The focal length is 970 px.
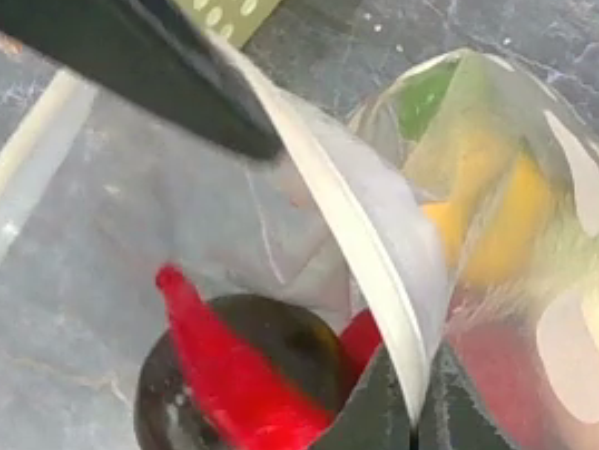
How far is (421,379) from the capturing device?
0.122 meters

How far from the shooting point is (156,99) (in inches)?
7.16

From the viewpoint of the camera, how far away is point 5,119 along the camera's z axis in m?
0.446

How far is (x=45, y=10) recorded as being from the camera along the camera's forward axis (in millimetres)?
171

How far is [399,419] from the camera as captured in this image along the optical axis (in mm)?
110

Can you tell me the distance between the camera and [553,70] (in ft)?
1.268

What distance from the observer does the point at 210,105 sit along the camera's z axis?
175 mm
